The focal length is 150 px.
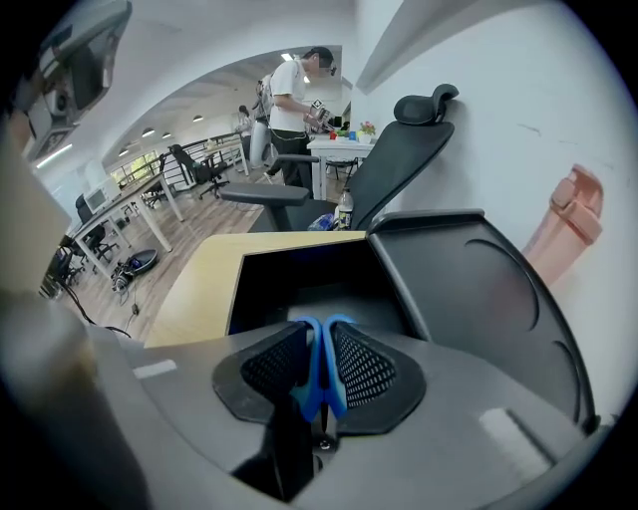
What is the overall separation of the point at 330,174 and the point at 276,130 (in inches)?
68.08

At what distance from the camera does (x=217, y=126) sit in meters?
2.672

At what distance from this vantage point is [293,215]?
0.803 metres

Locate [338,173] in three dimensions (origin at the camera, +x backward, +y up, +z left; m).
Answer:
(-2.528, 1.365, -0.323)

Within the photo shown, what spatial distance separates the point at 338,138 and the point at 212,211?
1752mm

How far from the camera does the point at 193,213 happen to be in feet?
5.625

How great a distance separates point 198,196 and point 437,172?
10.188ft

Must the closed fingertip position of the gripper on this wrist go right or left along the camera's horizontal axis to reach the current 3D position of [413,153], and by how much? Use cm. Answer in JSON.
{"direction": "right", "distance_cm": 28.3}

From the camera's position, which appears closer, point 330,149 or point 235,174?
point 330,149

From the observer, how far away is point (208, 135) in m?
2.642

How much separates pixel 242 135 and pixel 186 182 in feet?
5.527

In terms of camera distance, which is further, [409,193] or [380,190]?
[409,193]

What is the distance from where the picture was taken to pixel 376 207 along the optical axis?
1.485 ft

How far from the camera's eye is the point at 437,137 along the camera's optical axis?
0.939 ft

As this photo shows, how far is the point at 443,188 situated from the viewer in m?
0.455

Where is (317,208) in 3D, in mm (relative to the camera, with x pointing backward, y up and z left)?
(-856, 239, 17)

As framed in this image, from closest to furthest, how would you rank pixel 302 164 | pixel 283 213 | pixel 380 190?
pixel 283 213
pixel 380 190
pixel 302 164

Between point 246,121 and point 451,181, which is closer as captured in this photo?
point 451,181

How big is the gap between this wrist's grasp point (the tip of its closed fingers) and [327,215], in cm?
61.7

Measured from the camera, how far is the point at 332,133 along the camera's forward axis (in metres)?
0.985

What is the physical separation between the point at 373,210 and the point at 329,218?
24.6 cm

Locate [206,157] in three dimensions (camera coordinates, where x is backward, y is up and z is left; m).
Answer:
(-1.758, 1.402, 1.731)

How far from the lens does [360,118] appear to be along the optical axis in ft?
4.984

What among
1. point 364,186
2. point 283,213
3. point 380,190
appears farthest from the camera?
point 364,186

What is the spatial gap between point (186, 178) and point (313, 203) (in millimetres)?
3181

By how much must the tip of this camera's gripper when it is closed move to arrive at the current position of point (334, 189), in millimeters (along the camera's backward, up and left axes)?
(-1952, 910, -207)
